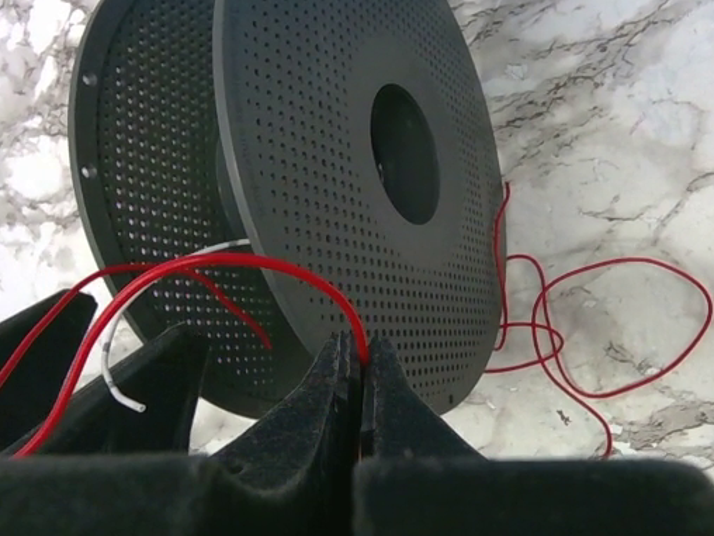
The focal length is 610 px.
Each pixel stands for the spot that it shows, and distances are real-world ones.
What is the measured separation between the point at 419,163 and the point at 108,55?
0.388 feet

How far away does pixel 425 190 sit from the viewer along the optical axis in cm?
24.5

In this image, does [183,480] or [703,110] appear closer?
[183,480]

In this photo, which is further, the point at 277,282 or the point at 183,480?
the point at 277,282

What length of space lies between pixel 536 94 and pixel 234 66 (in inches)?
7.65

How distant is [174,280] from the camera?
8.28 inches

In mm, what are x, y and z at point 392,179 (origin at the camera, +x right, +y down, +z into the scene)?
(14, -35, 240)

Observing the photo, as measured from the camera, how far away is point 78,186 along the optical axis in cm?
18.6

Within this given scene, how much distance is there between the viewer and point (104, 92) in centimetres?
19.8

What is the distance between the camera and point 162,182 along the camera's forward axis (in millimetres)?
209

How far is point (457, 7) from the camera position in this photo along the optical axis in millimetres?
318

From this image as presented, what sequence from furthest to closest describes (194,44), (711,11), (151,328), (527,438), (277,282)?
1. (527,438)
2. (711,11)
3. (194,44)
4. (151,328)
5. (277,282)

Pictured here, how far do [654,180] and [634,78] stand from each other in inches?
1.92

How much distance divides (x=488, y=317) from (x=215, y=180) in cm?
13.2

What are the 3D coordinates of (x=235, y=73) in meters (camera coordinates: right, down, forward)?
(-0.031, -0.049, 0.156)

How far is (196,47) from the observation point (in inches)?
9.00

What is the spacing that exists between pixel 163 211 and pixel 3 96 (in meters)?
0.426

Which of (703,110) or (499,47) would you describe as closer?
(703,110)

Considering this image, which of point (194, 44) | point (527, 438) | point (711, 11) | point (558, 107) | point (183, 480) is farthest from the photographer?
point (527, 438)

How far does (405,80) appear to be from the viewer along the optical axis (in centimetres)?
23.5

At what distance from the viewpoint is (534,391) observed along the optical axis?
1.080 ft

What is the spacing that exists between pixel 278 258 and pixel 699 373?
229 mm

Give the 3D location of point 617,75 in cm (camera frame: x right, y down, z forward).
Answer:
(12.3, -9.1, 28.2)
